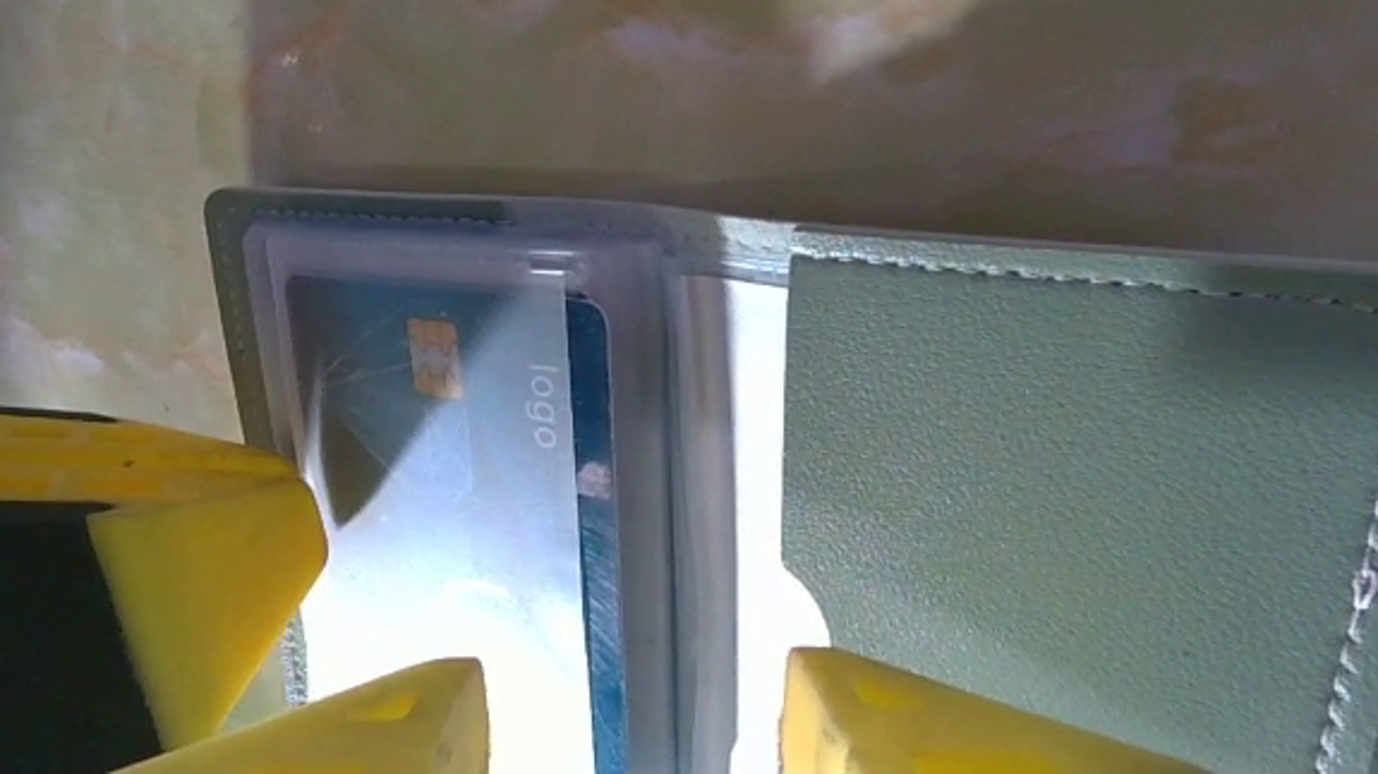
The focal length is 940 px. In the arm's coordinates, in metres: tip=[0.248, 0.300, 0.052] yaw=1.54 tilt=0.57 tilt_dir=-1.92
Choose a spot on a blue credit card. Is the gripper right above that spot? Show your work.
Blue credit card: at (607, 573)
Spot straight below the gripper: (760, 560)
Gap right in the image ≈ -0.019 m
Gap up in the image ≈ -0.004 m
Image right, in the arm's axes = (cos(yaw), sin(yaw)) = (cos(1.54), sin(1.54)) = (0.031, 1.000)
Image up, in the arm's axes = (-sin(yaw), cos(yaw)) = (-1.000, 0.031)
Move = gap right × image right + gap up × image up = -0.019 × (0.031, 1.000) + (-0.004) × (-1.000, 0.031) = (0.003, -0.019) m
New position = tip + move = (0.248, 0.300) + (0.003, -0.019) = (0.251, 0.281) m
Length of the move = √(0.003² + (-0.019)²) = 0.019 m
Lined up (within 0.02 m)? 0.019 < 0.02, so yes
